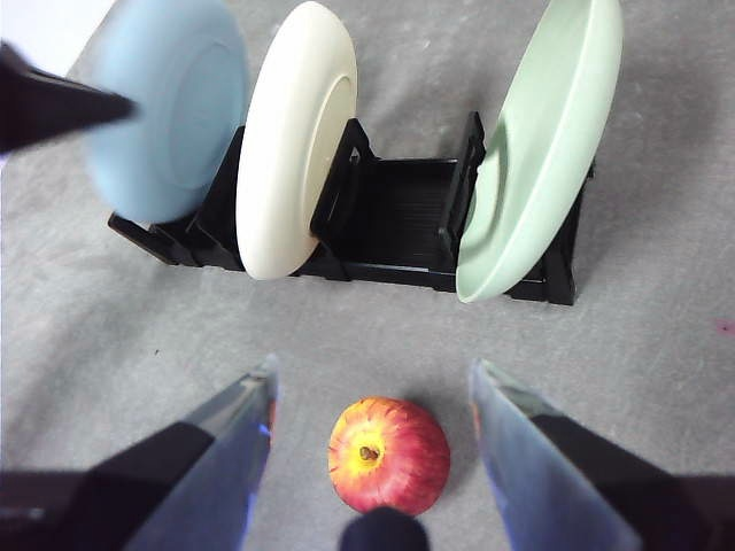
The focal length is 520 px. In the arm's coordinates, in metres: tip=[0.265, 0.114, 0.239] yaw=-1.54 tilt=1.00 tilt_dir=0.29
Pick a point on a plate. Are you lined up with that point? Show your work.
Plate: at (304, 94)
Where the gripper would land, going straight down: (509, 513)
Gap right in the image ≈ -0.065 m
Gap up in the image ≈ 0.198 m
Image right, in the arm's axes = (cos(yaw), sin(yaw)) = (cos(-1.54), sin(-1.54)) = (0.031, -1.000)
Image up, in the arm's axes = (-sin(yaw), cos(yaw)) = (1.000, 0.031)
Move = gap right * image right + gap up * image up = -0.065 * (0.031, -1.000) + 0.198 * (1.000, 0.031) = (0.196, 0.071) m
Goal = tip + move = (0.265, 0.114) + (0.196, 0.071) = (0.461, 0.185) m
Distance to move = sqrt(0.196^2 + 0.071^2) = 0.208 m
Lined up (within 0.02 m)? 0.208 >= 0.02, so no
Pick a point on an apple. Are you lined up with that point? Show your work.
Apple: at (388, 448)
Where the gripper would land, going straight down: (509, 513)
Gap right in the image ≈ -0.056 m
Gap up in the image ≈ 0.027 m
Image right, in the arm's axes = (cos(yaw), sin(yaw)) = (cos(-1.54), sin(-1.54)) = (0.031, -1.000)
Image up, in the arm's axes = (-sin(yaw), cos(yaw)) = (1.000, 0.031)
Move = gap right * image right + gap up * image up = -0.056 * (0.031, -1.000) + 0.027 * (1.000, 0.031) = (0.025, 0.057) m
Goal = tip + move = (0.265, 0.114) + (0.025, 0.057) = (0.290, 0.171) m
Distance to move = sqrt(0.025^2 + 0.057^2) = 0.062 m
Lined up (within 0.02 m)? 0.062 >= 0.02, so no
